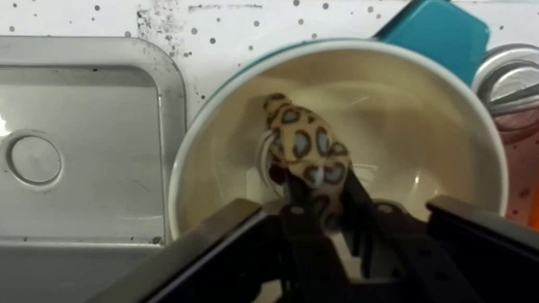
1. Would the round drain be on the right or left hand side of a person facing the camera head-on?
Options: right | left
right
2. After spinning the image half a turn, is the round drain on the right-hand side?
Options: no | yes
yes
